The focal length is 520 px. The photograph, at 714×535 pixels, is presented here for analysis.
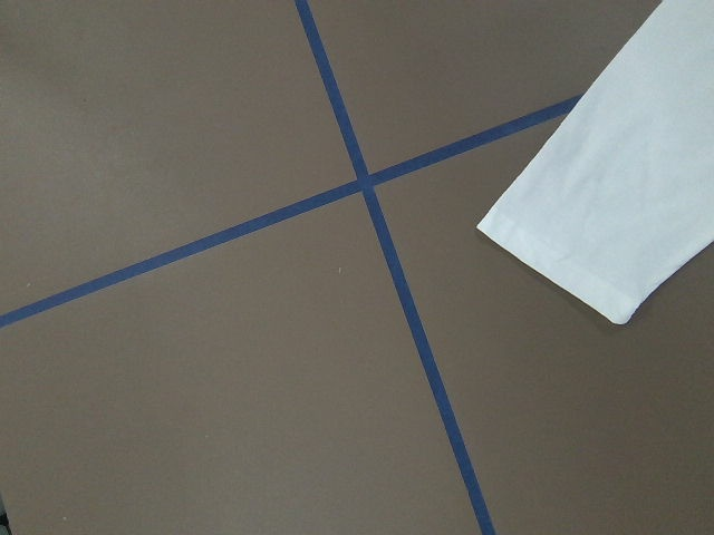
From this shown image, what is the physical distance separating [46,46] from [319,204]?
29.4 cm

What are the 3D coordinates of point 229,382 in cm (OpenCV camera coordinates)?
(-10.6, 9.3, 42.9)

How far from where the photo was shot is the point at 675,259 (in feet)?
1.248

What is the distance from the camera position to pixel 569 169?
39.5 centimetres

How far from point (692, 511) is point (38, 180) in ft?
1.945

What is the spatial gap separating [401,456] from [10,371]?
0.350 meters

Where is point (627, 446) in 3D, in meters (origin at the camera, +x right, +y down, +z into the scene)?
(0.199, 0.130, 0.382)

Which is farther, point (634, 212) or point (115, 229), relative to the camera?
point (115, 229)

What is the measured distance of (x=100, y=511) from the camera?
441mm

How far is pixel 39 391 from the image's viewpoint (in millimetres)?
454

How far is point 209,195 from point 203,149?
0.040 meters

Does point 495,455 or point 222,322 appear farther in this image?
point 222,322

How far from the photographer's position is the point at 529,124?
1.318ft

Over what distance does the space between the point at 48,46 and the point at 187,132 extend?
160 mm

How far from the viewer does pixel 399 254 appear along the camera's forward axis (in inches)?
16.23

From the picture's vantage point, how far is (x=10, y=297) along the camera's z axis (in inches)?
18.17

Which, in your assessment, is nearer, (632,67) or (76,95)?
(632,67)

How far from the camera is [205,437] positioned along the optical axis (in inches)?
16.92

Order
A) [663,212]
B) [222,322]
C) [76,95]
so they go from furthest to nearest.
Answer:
[76,95], [222,322], [663,212]

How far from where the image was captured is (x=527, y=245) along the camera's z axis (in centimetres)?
39.7

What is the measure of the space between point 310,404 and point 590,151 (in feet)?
0.962

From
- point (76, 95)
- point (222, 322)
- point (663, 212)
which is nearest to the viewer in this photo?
point (663, 212)

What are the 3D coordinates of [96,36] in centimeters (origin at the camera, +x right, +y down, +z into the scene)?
(-23.2, -20.8, 45.9)
